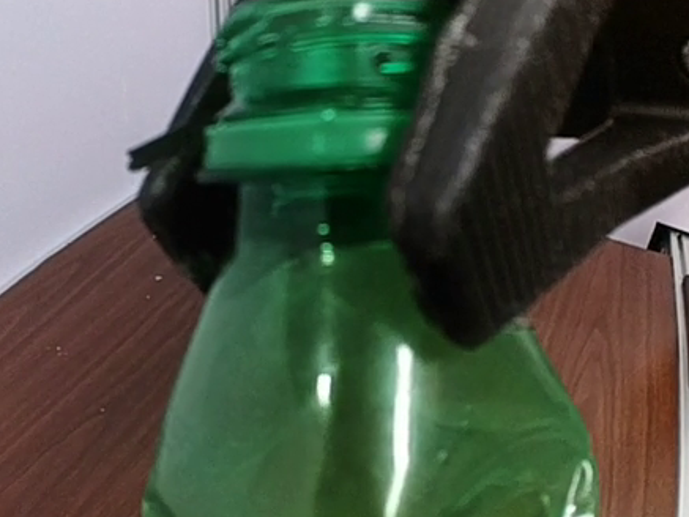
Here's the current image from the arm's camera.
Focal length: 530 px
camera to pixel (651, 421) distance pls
The depth is 0.392 m.
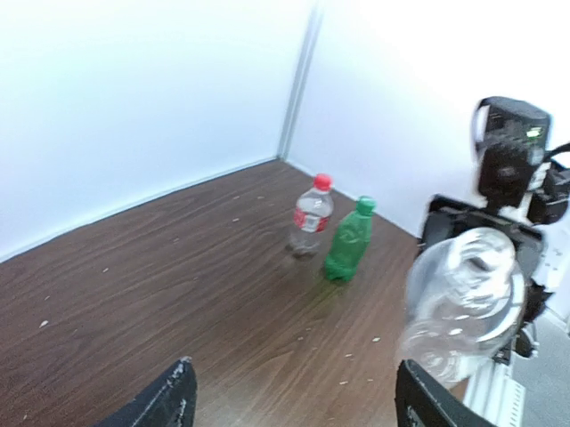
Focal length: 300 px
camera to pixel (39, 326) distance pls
The depth is 0.303 m.
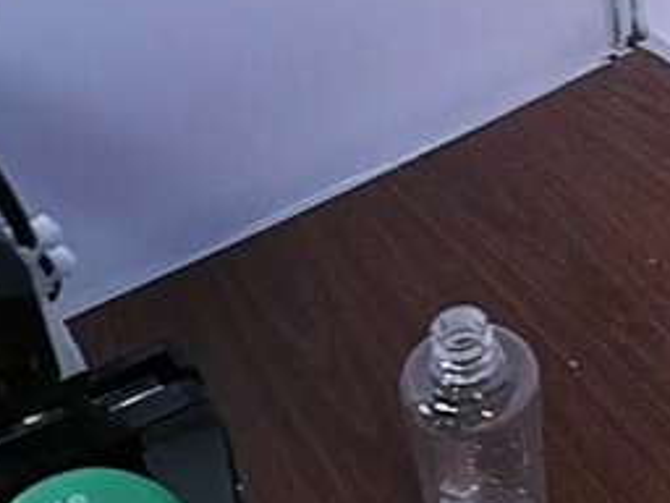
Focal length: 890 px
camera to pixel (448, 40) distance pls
The depth is 0.807 m.
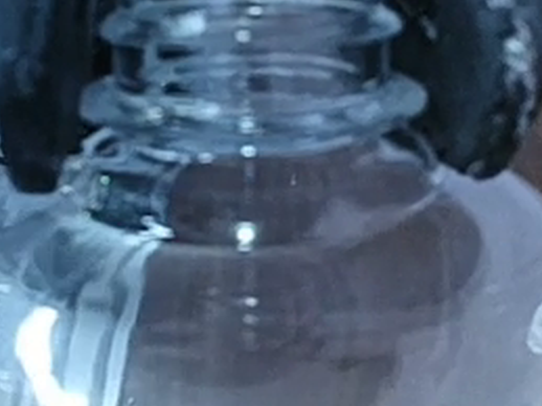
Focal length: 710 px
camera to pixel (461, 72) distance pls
The depth is 0.058 m.
